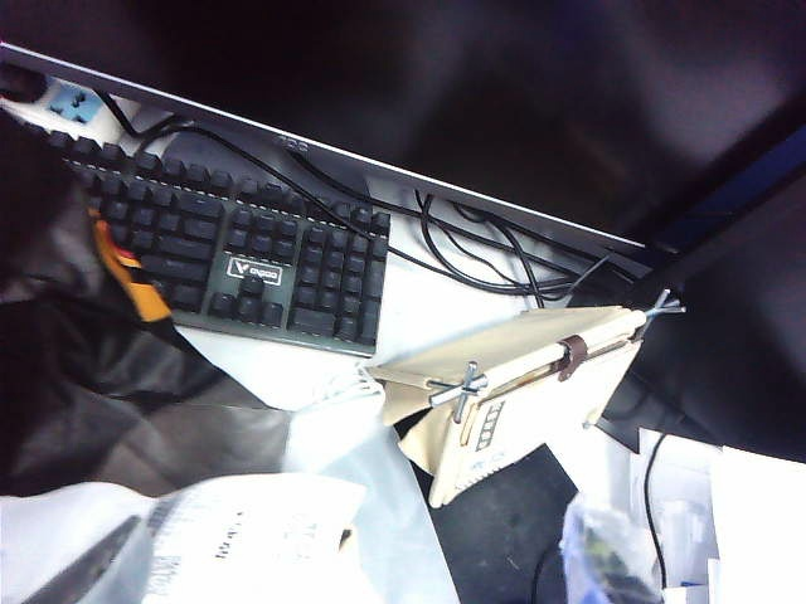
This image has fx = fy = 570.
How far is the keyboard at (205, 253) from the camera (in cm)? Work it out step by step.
True span ≈ 13.7 cm
Edges: (189, 325), (225, 171)
Apparent span = √((225 − 189)² + (325 − 171)²) = 158 px
Distance from the camera = focal length × true span ÷ apparent span = 570 × 13.7 ÷ 158 = 49.4 cm
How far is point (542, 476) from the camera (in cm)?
53.6
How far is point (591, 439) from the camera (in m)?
0.573
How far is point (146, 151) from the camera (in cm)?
50.7
